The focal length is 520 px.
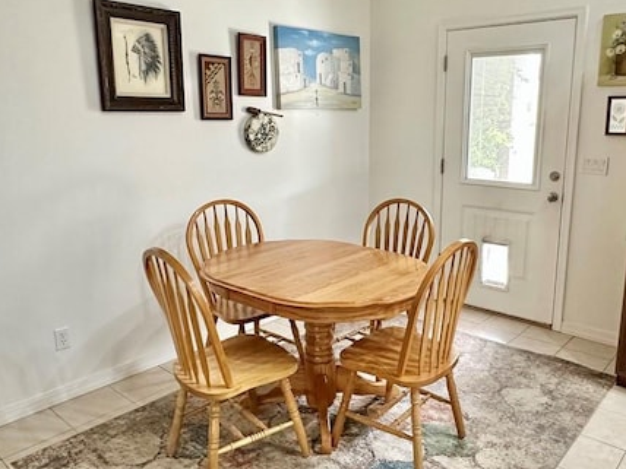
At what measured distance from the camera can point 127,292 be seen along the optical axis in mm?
2898

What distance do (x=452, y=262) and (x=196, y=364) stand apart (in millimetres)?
996

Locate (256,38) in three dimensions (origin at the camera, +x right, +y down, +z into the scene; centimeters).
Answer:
(-34, -120, 321)

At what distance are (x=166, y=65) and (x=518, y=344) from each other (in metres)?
2.62

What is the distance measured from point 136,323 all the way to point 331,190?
1.67 m

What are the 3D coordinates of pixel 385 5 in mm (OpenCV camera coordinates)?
(550, -1730, 3833)

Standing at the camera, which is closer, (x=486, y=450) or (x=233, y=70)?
(x=486, y=450)

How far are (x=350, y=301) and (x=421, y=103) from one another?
7.61 feet

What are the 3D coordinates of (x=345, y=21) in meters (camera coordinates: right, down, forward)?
(0.25, -1.57, 3.78)

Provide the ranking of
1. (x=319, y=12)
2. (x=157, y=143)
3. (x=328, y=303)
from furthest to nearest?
(x=319, y=12) > (x=157, y=143) > (x=328, y=303)

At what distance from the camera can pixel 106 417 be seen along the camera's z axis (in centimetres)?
257

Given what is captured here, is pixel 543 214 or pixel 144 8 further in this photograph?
pixel 543 214

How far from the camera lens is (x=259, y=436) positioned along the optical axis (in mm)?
2079

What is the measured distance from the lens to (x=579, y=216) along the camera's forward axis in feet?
10.1

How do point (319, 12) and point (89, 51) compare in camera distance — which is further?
point (319, 12)

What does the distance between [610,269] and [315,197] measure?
6.64 ft

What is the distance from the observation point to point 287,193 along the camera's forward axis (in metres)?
3.60

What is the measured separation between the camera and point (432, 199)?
382 centimetres

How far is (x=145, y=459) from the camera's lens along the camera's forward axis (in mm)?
2237

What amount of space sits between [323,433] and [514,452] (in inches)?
31.9

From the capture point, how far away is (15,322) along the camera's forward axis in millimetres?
2538

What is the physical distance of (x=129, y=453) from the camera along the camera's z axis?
228 cm

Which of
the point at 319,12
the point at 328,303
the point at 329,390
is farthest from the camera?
the point at 319,12
